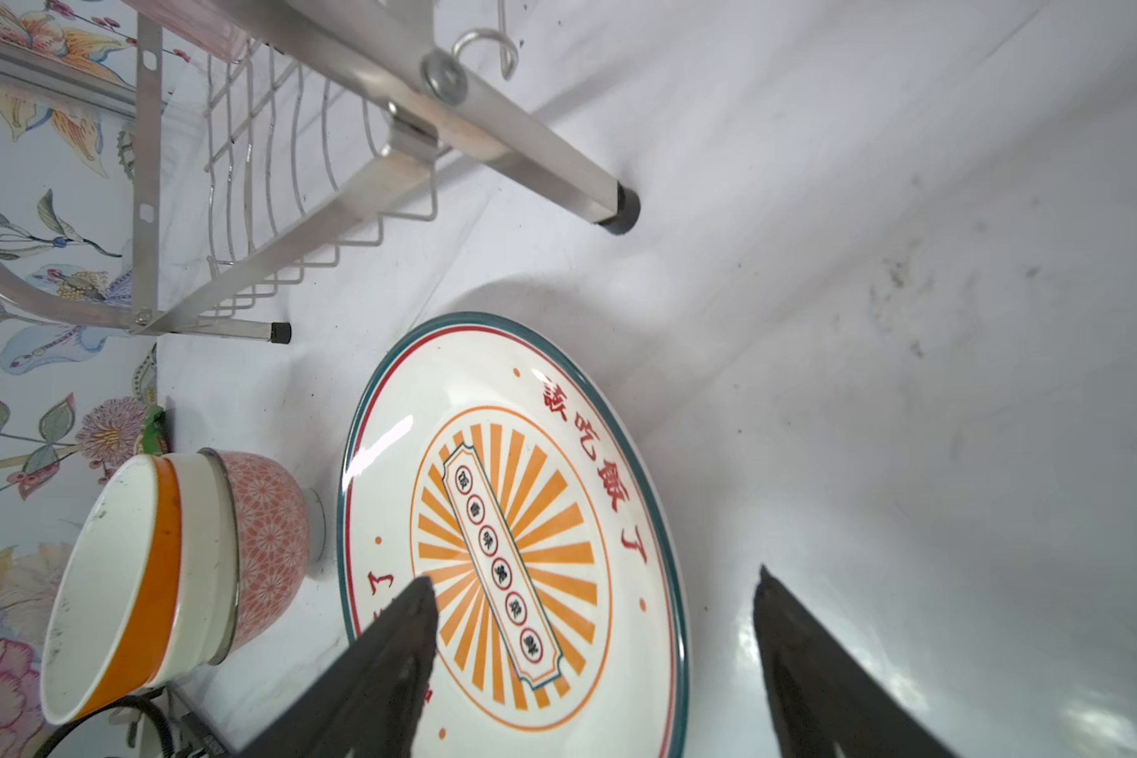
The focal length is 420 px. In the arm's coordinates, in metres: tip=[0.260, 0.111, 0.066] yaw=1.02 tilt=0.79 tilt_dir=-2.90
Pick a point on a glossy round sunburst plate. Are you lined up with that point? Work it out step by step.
Glossy round sunburst plate: at (512, 525)
Going straight down, the gripper lands at: (655, 551)
Gap right in the image: about -0.074 m
Gap up in the image: about -0.009 m, after correcting for the viewing angle (in raw pixels, the point is above the landing spot)
Image right, in the arm's axes = (cos(yaw), sin(yaw)) = (cos(1.02), sin(1.02)) = (0.523, 0.852)
Image up, in the arm's axes = (-sin(yaw), cos(yaw)) = (-0.852, 0.523)
Move = gap right * image right + gap up * image up = -0.074 * (0.523, 0.852) + (-0.009) * (-0.852, 0.523) = (-0.031, -0.068) m
Target = tip + move = (0.260, 0.111) + (-0.031, -0.068) = (0.229, 0.043) m
Distance to move = sqrt((-0.031)^2 + (-0.068)^2) = 0.075 m
Lined up (within 0.02 m)? 0.075 >= 0.02, so no
